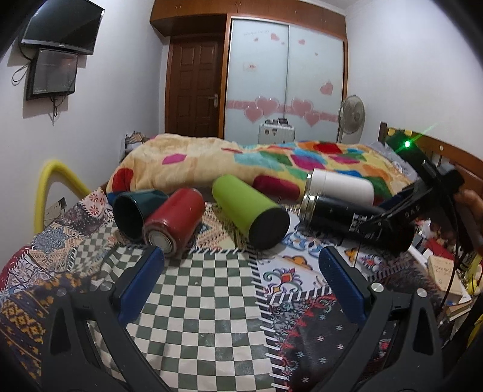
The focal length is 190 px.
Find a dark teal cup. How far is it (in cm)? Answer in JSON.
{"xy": [132, 211], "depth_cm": 25.7}
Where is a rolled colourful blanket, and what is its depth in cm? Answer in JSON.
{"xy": [241, 162], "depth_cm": 61.5}
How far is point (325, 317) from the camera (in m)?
0.14
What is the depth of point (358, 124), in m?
1.57
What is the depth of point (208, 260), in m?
0.23
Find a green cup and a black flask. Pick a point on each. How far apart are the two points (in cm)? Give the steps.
Green cup: at (247, 207), depth ≈ 25.1 cm
Black flask: at (341, 215), depth ≈ 25.5 cm
Difference in the image plane ≈ 14.6 cm
Depth difference = 25.5 − 25.1 = 0.4 cm
Distance = √(difference in the image plane² + depth difference²) = √(14.6² + 0.4²) = 14.6 cm
